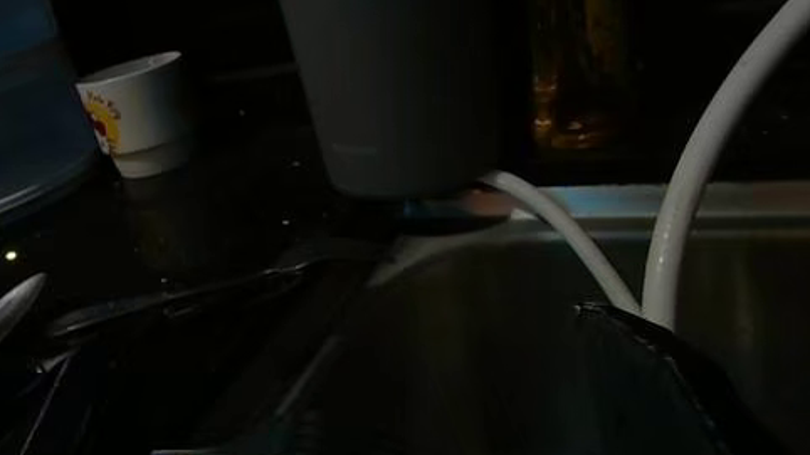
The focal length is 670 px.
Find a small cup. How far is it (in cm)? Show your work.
Position in the image: (133, 99)
Edges: (96, 131), (188, 105)
Size in the image = sqrt((188 - 96)**2 + (131 - 105)**2) = 96 px
Actual size ~ 7.2 cm
Depth = focal length * actual size / size in the image = 670 * 7.2 / 96 = 50.2 cm
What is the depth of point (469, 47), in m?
0.342
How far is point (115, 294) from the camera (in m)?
0.343
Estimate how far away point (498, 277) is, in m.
0.370
